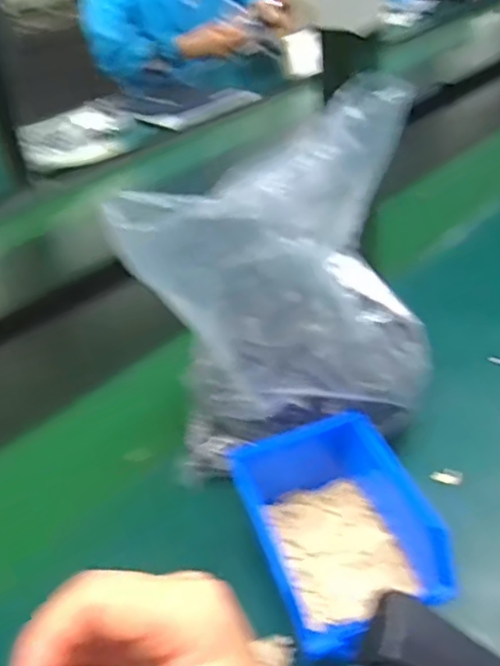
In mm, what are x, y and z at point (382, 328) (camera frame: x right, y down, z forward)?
(103, -3, 493)

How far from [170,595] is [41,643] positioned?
0.142 feet

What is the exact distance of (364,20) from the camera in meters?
0.485

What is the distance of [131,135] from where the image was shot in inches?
51.19

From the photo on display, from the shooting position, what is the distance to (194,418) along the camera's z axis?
0.541 m

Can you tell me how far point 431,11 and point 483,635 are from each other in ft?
6.202

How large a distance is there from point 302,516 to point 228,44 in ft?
4.497

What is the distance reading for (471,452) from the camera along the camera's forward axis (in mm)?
561

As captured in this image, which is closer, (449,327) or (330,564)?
(330,564)

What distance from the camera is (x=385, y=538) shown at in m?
0.461

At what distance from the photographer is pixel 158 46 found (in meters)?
1.557

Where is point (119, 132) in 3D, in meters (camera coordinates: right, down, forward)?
(-0.266, -0.408, 1.304)

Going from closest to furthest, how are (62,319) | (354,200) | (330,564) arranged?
1. (330,564)
2. (354,200)
3. (62,319)

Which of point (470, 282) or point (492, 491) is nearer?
point (492, 491)

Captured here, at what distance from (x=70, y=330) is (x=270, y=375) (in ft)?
1.657

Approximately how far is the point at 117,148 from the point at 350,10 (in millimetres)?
876

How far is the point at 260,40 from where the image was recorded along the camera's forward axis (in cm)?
155.2

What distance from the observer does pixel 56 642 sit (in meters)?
0.209

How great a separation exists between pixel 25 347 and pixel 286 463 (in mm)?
547

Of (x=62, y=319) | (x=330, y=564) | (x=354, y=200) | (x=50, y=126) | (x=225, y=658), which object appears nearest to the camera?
(x=225, y=658)

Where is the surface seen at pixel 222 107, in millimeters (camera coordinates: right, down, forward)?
(-57, -462, 1309)

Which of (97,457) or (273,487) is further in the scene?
(97,457)

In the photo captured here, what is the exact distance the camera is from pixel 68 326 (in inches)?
36.11
